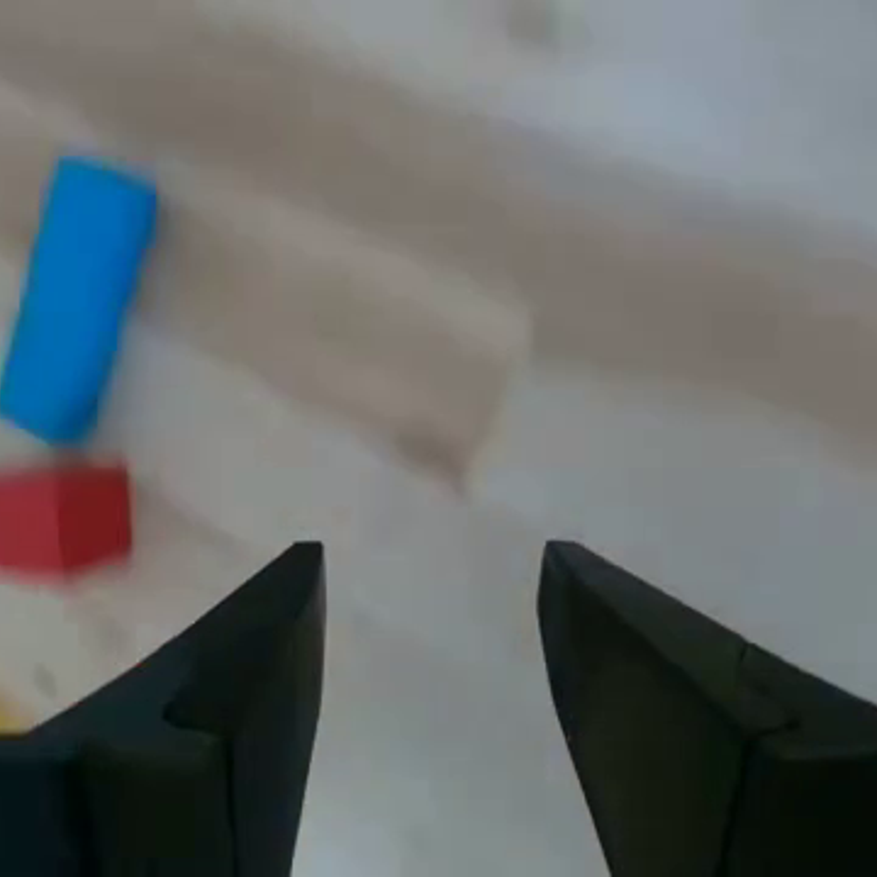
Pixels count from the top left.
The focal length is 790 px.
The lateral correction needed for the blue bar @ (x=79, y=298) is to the left.
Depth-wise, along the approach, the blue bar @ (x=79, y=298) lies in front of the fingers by 11.6 cm.
